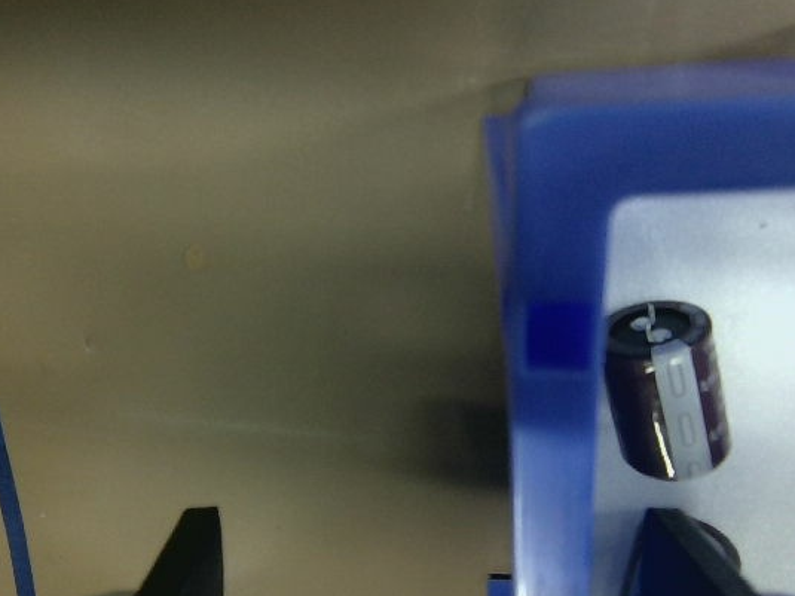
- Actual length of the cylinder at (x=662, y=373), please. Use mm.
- around 49 mm
